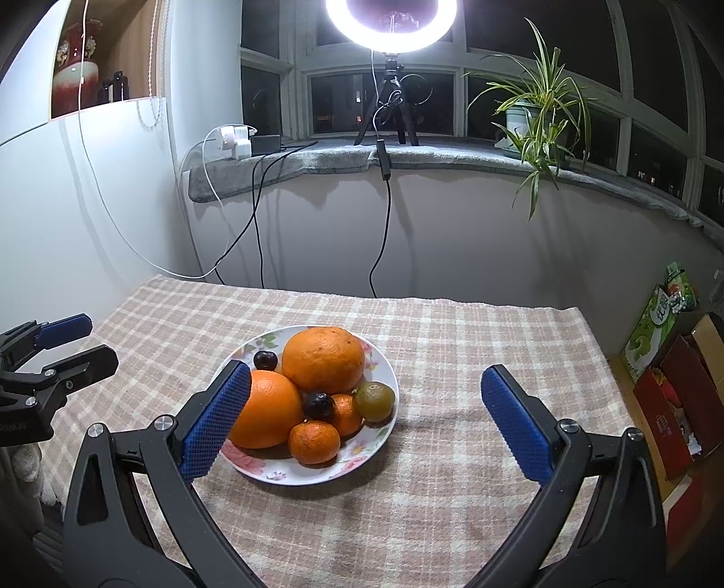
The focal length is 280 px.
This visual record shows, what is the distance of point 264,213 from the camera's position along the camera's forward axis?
0.54 m

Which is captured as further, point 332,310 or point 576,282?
point 576,282

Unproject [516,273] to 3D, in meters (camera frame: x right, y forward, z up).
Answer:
(0.303, 0.497, 0.025)

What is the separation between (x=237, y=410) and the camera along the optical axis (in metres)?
0.09

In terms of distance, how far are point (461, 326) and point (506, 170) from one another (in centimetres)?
27.8

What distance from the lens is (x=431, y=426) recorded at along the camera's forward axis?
8.90 inches

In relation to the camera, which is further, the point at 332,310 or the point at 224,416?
the point at 332,310

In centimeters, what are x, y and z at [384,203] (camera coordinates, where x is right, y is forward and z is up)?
(3.5, 48.1, 14.6)

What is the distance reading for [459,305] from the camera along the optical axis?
384mm

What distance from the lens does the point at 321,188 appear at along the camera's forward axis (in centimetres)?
48.7

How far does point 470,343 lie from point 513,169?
0.998 feet

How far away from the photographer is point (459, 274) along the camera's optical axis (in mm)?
525

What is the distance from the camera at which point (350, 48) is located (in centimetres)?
86.0

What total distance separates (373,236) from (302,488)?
433 millimetres

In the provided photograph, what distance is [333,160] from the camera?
0.45 m

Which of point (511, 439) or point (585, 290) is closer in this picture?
point (511, 439)

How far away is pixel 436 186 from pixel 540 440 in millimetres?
447

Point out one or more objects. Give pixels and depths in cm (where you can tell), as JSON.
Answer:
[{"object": "ring light", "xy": [391, 17]}, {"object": "checked tablecloth", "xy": [452, 497], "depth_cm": 16.3}, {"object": "green-brown fruit", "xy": [374, 400], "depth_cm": 20.0}, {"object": "white floral plate", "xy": [380, 362], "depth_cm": 26.1}, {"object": "potted plant", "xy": [535, 108]}]
